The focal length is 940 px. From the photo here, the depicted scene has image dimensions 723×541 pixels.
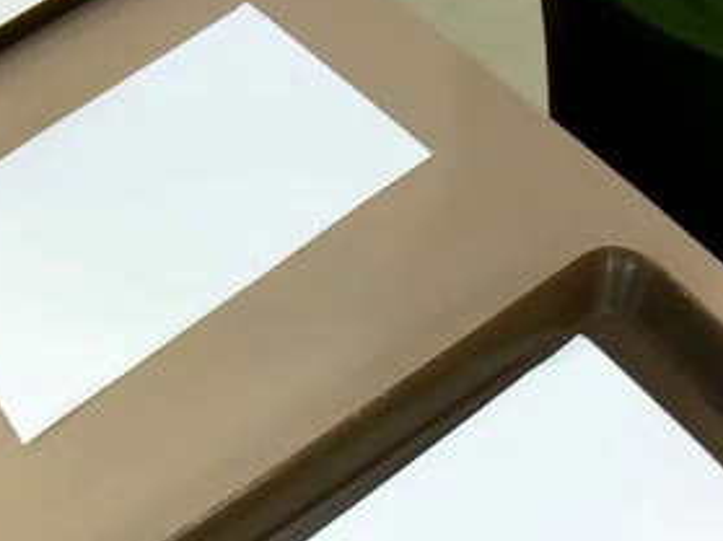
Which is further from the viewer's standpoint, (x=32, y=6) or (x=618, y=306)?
(x=32, y=6)

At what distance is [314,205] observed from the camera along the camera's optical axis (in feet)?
1.83

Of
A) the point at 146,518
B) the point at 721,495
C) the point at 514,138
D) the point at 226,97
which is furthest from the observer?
the point at 226,97

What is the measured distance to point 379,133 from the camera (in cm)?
58.6

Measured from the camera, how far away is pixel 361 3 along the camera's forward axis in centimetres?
66.3

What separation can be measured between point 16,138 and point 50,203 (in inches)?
3.10

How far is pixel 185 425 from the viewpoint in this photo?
48.4 cm

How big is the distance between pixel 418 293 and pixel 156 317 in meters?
0.15

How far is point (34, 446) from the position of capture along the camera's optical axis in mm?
487

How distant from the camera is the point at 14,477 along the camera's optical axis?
478mm

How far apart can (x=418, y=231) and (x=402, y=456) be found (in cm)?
14.2

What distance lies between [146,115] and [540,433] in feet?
1.14

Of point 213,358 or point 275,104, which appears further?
point 275,104

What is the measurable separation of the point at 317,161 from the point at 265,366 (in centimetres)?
14.5

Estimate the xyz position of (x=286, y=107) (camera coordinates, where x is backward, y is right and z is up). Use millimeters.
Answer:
(-609, -49, 108)

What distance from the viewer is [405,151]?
22.60 inches

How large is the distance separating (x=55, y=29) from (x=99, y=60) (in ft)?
0.22

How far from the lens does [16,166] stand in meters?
0.61

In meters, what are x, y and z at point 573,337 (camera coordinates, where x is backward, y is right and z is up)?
(-0.478, 0.111, -0.034)

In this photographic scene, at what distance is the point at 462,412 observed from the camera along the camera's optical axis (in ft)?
1.51

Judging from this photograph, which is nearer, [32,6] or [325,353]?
[325,353]

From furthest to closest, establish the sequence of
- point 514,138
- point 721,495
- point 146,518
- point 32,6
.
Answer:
point 32,6 > point 514,138 > point 146,518 > point 721,495

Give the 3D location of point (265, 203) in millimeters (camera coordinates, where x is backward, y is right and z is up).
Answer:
(-565, -58, 41)
